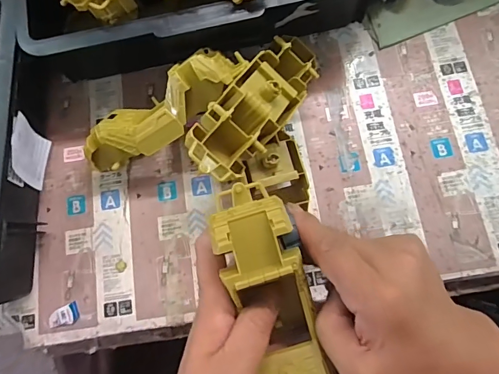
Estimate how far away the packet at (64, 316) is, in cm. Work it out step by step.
Opposite edges: (48, 324), (79, 310)
Physical size ≈ 3.3 cm
Size in the image = sqrt((79 - 48)^2 + (324 - 310)^2) = 34 px
Focal length ≈ 400 px
Depth = focal length * physical size / size in the image = 400 * 3.3 / 34 = 38.8 cm
